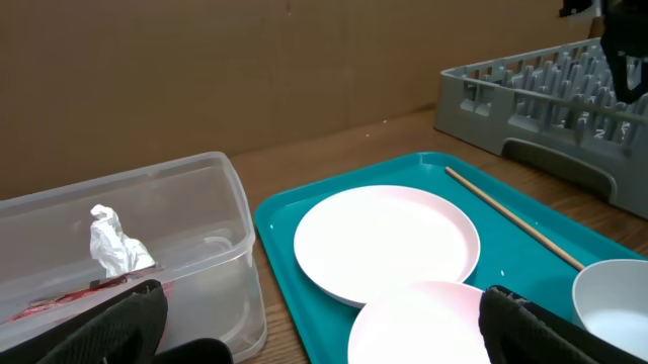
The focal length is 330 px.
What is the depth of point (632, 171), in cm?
35.7
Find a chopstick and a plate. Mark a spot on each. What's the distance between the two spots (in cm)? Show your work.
Chopstick: pixel (510, 214), depth: about 37.1 cm
Plate: pixel (385, 238), depth: about 36.1 cm
Offset across the image: about 14.7 cm
Depth offset = 37.1 - 36.1 = 1.0 cm
Straight-line distance = sqrt(offset across the image^2 + depth offset^2) = sqrt(14.7^2 + 1.0^2) = 14.7 cm
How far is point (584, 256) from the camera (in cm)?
31.5
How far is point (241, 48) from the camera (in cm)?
53.3
